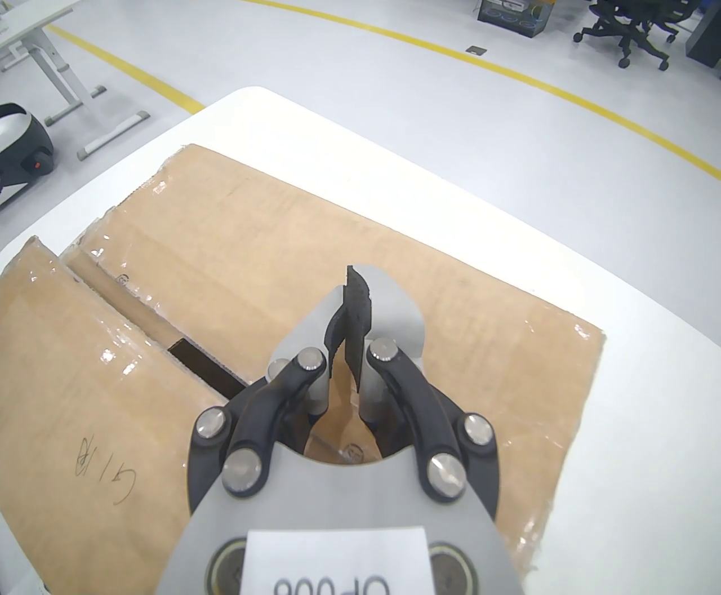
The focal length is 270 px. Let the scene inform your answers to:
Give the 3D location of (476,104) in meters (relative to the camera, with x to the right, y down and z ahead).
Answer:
(0.710, -1.019, 1.409)

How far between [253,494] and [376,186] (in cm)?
40.1

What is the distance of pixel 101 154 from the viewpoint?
143.5cm

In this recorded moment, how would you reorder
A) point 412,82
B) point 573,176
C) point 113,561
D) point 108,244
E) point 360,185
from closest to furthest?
point 113,561, point 108,244, point 360,185, point 573,176, point 412,82

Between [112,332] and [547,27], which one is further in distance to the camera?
[547,27]

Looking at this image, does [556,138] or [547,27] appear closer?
[556,138]

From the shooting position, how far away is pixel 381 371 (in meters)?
0.081

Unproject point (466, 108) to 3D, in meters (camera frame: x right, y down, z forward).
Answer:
(0.643, -0.986, 1.400)

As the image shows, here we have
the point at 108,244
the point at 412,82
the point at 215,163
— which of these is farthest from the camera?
the point at 412,82

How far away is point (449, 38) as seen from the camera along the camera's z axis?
1.746m

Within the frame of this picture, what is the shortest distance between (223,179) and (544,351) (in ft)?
0.741

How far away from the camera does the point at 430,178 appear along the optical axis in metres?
0.397

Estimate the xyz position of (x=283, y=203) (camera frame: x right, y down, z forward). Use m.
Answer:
(-0.044, -0.057, 0.180)

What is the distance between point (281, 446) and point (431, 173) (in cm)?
42.2

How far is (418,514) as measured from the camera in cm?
5.2

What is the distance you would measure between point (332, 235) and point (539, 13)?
273.1cm

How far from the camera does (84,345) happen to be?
0.136 m

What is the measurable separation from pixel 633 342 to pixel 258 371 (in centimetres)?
38.9

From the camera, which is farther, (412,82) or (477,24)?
(477,24)

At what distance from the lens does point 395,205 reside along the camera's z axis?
0.380 meters

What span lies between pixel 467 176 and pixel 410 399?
135.7 centimetres

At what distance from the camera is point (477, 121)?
1.347 meters

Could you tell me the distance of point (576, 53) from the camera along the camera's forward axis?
5.300 feet
